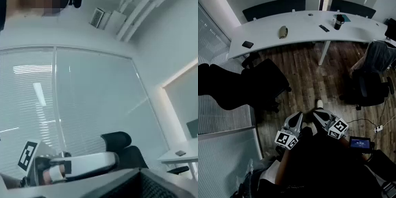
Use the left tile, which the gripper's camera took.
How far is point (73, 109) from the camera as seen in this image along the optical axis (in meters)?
1.043

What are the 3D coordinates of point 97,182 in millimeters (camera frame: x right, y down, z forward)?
(-6, 64, 69)

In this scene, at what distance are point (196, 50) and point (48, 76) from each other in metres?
1.765

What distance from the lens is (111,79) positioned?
4.493 ft

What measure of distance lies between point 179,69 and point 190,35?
0.518 meters

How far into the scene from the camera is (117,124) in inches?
42.47

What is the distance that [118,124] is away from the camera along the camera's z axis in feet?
3.533

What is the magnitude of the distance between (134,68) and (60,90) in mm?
1159

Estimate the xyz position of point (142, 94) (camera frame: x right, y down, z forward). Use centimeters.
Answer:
(61.3, -7.3, 140.6)

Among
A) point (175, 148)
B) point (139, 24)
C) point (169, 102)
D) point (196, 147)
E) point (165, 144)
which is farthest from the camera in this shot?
point (139, 24)

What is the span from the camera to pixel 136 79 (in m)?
1.526

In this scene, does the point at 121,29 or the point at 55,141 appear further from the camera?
the point at 121,29

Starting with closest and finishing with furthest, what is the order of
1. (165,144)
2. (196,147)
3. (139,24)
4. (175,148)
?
(196,147) → (175,148) → (165,144) → (139,24)

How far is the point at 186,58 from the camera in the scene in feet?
3.437

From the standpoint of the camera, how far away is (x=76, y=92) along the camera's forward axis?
1148mm

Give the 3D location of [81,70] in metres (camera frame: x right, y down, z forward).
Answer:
(-0.217, -0.330, 1.305)

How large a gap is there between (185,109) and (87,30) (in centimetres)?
206.6

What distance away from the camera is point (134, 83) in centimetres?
147.2

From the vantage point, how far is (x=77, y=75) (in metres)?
1.256

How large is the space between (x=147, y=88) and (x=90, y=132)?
3.528 ft

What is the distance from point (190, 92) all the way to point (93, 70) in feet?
4.472

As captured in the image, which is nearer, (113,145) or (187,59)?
(113,145)

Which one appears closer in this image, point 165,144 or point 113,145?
point 113,145
